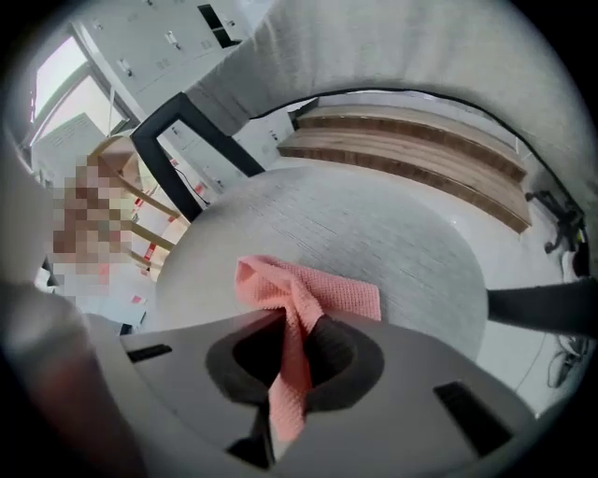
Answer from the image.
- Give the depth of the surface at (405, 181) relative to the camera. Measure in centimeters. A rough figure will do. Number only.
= 63
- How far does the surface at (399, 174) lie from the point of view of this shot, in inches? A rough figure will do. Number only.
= 25
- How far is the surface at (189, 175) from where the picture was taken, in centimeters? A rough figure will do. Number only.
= 82
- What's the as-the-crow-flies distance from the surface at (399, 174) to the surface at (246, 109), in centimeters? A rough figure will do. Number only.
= 81
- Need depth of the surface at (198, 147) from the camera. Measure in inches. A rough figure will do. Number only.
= 26
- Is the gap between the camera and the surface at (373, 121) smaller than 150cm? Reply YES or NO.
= YES
